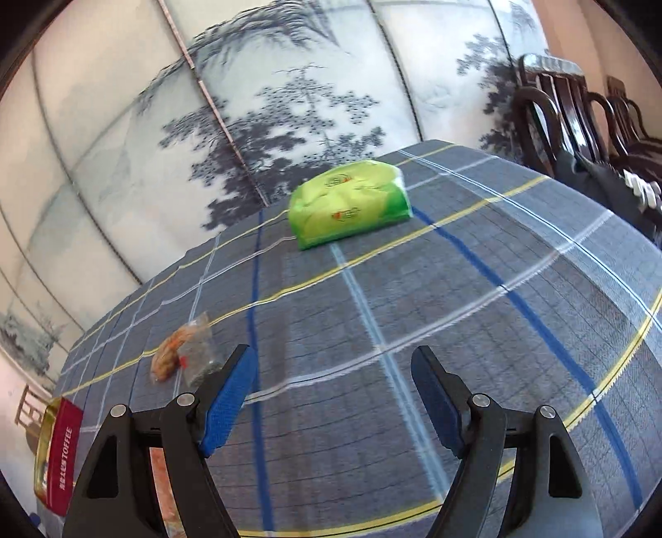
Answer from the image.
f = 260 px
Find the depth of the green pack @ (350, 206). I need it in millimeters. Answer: It's 263 mm away.
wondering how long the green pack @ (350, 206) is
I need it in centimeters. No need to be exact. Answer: About 13 cm.
